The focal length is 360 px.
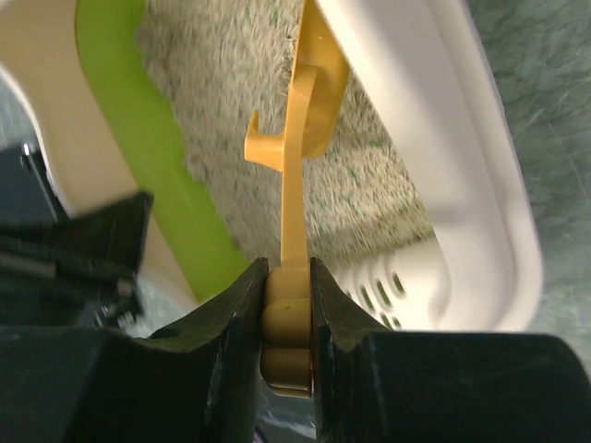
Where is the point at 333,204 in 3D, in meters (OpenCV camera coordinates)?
(0.026, -0.013, 0.308)

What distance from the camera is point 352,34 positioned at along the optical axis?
143 millimetres

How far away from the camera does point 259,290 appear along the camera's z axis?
121 millimetres

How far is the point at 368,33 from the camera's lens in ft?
0.462

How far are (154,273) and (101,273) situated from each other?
0.067 meters

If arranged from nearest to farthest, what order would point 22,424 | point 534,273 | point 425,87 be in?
point 22,424, point 425,87, point 534,273

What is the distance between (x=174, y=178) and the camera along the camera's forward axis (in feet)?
1.136

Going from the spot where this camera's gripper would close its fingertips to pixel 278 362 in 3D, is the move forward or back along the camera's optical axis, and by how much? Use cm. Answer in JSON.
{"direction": "back", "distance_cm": 3.2}

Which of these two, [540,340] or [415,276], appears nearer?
[540,340]

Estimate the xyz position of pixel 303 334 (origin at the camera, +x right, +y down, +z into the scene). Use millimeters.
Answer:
(0, 37, 118)

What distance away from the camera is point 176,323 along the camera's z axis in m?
0.083

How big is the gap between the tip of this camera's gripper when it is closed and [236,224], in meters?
0.228

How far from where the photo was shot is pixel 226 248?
0.373 m

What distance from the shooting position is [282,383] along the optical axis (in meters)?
0.117

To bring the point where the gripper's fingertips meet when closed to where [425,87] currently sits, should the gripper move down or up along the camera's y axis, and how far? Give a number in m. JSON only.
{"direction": "up", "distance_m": 0.073}

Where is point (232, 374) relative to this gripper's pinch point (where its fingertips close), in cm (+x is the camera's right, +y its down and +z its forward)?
(-1.1, 1.6, -6.8)

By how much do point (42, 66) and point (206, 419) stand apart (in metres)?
0.293

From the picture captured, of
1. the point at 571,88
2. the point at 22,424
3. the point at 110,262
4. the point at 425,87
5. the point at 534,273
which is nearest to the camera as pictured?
the point at 22,424

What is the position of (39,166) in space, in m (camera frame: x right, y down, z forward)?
(-0.330, -0.067, 0.449)

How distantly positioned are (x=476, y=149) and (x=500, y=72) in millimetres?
110

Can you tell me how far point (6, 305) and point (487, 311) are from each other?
0.271 metres

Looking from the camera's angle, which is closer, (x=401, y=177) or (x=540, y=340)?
(x=540, y=340)

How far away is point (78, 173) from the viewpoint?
27.1cm

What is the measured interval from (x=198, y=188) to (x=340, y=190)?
150 millimetres

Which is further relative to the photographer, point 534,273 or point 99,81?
point 99,81

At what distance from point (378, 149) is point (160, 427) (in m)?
0.248

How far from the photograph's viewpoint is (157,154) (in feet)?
1.100
